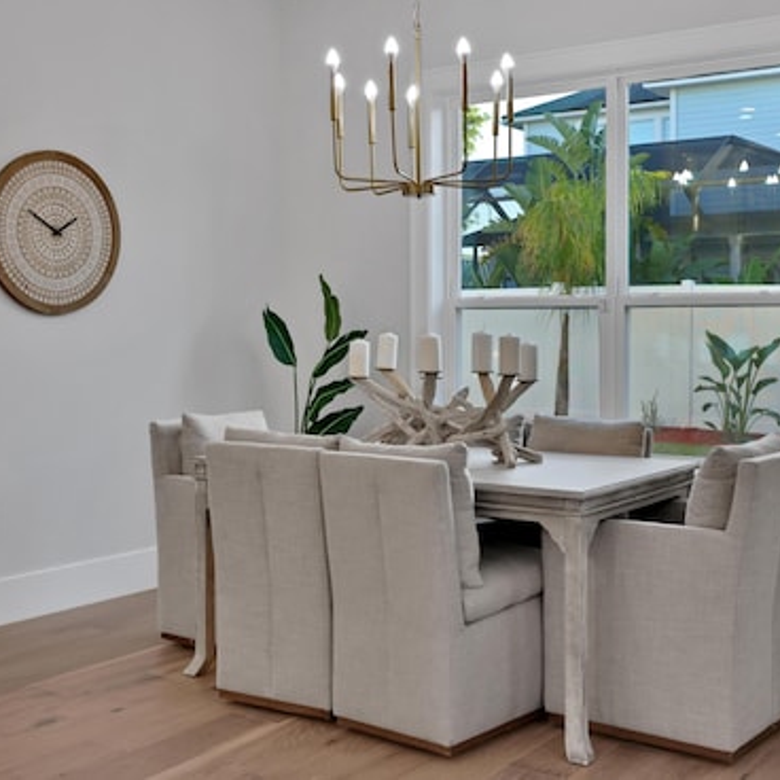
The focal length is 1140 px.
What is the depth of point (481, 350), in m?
3.547
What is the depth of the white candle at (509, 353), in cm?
340.6
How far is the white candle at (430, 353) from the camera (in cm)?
351.0
